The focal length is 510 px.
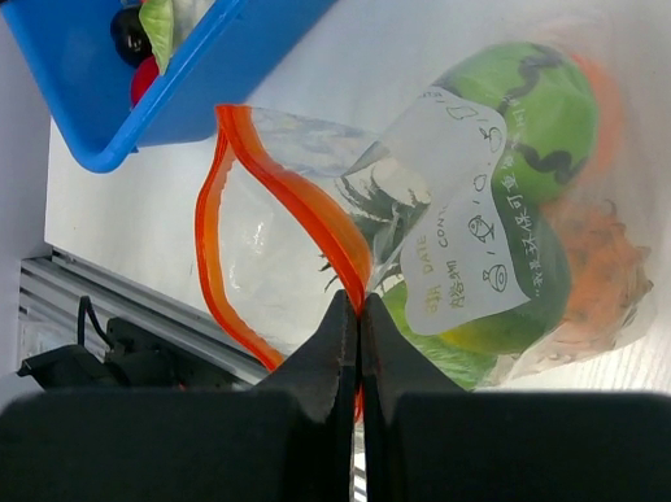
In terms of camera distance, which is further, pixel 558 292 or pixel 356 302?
pixel 558 292

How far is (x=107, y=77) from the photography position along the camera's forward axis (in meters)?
0.492

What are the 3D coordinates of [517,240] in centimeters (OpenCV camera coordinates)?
(7.1, -0.4, 19.4)

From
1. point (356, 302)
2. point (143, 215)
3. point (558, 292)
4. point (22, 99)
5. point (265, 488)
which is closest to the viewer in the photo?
point (265, 488)

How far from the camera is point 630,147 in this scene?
32.4 centimetres

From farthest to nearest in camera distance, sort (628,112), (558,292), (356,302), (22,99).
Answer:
1. (22,99)
2. (628,112)
3. (558,292)
4. (356,302)

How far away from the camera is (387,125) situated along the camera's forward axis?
16.51 inches

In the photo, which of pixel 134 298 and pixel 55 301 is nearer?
pixel 134 298

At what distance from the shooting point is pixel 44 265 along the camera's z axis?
2.385ft

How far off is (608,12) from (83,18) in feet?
1.560

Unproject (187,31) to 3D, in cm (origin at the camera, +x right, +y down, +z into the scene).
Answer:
(-10.9, -16.2, 37.6)

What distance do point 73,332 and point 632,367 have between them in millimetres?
659

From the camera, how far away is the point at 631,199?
0.323m

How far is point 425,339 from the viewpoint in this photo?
0.181 metres

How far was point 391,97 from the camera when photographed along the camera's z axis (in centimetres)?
41.4

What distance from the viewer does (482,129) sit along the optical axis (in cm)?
20.2

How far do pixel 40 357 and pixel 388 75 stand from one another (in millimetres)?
406

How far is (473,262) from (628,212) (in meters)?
0.198

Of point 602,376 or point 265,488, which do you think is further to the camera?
point 602,376

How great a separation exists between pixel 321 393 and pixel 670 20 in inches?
14.00

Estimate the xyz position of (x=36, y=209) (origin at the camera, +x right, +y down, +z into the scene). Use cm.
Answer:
(-42.3, -5.9, 74.0)

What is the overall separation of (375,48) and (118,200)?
1.212 ft

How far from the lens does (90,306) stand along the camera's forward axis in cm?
66.4
